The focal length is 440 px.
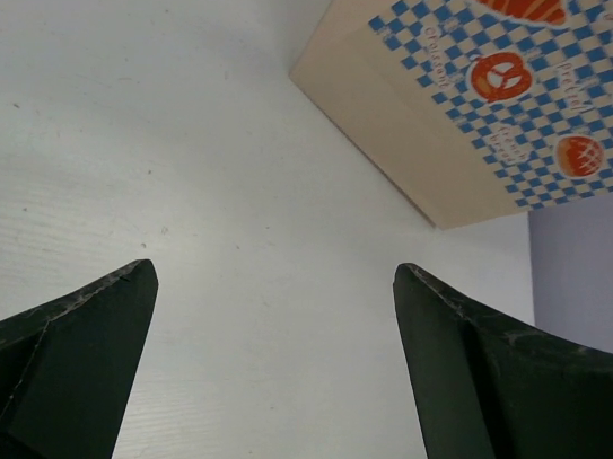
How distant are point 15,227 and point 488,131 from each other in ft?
1.297

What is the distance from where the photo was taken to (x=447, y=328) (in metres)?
0.101

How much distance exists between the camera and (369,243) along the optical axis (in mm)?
478

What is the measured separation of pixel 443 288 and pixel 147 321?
0.093 metres

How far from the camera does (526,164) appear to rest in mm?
440

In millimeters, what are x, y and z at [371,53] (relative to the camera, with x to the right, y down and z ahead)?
(57, -155, 388)

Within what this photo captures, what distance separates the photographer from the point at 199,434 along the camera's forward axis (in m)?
0.327

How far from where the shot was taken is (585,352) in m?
0.078

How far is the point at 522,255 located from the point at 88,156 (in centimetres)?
65.1

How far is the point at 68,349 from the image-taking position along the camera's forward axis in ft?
0.302

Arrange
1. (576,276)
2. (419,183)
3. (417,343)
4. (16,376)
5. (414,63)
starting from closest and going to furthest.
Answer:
1. (16,376)
2. (417,343)
3. (414,63)
4. (419,183)
5. (576,276)

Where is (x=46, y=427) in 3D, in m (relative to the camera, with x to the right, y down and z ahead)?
(-0.051, 0.039, 0.084)

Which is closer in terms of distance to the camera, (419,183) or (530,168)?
(530,168)

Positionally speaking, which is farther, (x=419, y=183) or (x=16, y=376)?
(x=419, y=183)

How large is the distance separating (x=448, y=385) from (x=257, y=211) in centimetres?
30.0

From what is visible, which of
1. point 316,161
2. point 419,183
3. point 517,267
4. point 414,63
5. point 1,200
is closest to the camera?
point 1,200

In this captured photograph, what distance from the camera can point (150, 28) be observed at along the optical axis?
33.9cm

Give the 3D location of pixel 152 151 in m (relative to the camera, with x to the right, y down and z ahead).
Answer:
(-0.116, -0.059, 0.329)

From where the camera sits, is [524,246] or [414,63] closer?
[414,63]

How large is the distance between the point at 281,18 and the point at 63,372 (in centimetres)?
41.8

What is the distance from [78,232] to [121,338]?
0.646ft

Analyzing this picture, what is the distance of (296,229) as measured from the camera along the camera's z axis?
41.3 cm

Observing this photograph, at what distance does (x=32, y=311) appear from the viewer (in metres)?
0.096
